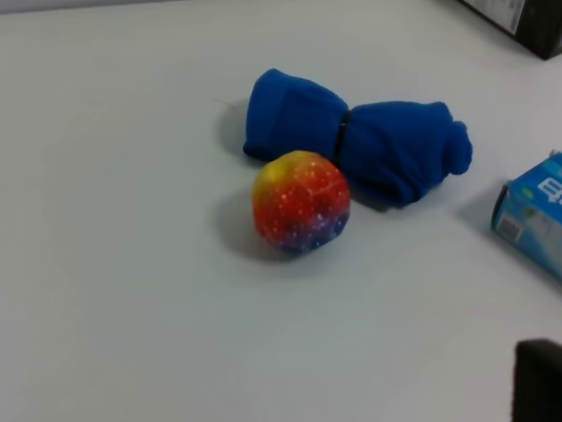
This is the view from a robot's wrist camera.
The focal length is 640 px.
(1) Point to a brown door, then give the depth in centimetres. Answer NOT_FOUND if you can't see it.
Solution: NOT_FOUND
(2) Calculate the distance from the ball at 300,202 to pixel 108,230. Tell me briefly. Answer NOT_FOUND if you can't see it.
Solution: The direct distance between the ball at 300,202 and pixel 108,230 works out to 14 cm.
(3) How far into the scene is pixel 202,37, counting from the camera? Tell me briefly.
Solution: From the viewpoint of this photo, pixel 202,37 is 61 cm away.
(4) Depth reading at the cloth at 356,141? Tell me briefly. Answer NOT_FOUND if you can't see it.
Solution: From the lens, the cloth at 356,141 is about 44 cm away.
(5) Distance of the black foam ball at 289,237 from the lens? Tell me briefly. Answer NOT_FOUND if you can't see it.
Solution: NOT_FOUND
